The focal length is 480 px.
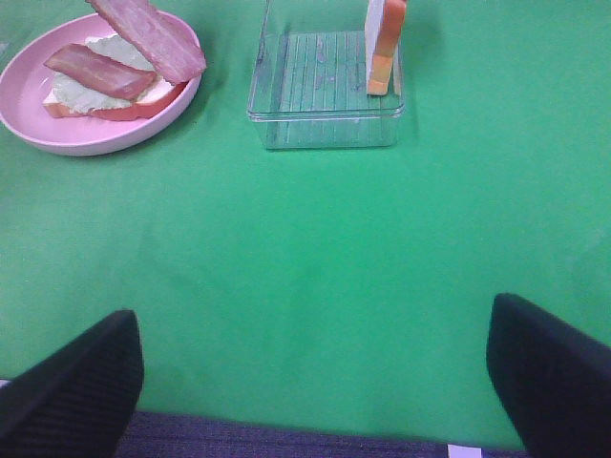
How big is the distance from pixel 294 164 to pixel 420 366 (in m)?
0.198

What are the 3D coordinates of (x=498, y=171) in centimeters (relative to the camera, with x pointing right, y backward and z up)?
(15.9, -39.5, 3.4)

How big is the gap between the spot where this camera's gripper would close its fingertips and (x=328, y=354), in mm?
213

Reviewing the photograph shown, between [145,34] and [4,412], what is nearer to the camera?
[4,412]

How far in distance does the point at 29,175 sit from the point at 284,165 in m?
0.236

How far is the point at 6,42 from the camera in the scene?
0.569m

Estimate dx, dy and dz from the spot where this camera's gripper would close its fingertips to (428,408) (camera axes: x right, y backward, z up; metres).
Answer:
(0.076, -0.178, -0.090)

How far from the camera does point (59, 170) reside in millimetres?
441

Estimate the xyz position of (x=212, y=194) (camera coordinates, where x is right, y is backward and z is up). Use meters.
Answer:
(-0.080, -0.410, 0.016)

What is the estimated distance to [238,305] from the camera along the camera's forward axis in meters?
0.349

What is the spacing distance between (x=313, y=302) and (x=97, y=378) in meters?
0.254

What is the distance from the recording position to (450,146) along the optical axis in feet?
1.361

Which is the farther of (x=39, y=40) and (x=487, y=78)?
(x=39, y=40)

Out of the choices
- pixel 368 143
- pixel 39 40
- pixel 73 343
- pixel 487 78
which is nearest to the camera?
pixel 73 343

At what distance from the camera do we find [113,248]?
15.26 inches

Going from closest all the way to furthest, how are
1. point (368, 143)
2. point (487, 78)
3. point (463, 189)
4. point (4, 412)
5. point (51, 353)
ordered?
1. point (4, 412)
2. point (51, 353)
3. point (463, 189)
4. point (368, 143)
5. point (487, 78)

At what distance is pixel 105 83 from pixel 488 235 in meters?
0.367

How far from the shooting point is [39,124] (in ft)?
1.540

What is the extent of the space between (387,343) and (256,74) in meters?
0.255

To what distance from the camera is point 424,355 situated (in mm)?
316

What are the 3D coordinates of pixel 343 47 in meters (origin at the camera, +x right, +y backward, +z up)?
(0.039, -0.503, 0.174)

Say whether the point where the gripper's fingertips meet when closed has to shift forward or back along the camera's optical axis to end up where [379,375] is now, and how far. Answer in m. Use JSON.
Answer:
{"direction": "forward", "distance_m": 0.191}

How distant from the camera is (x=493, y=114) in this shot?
16.93 inches

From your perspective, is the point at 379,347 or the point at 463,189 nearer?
the point at 379,347

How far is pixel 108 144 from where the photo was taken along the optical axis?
16.84 inches

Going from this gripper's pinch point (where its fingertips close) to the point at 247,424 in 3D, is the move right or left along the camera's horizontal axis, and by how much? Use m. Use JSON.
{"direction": "left", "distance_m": 0.037}

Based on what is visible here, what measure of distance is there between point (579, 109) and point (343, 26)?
0.819 ft
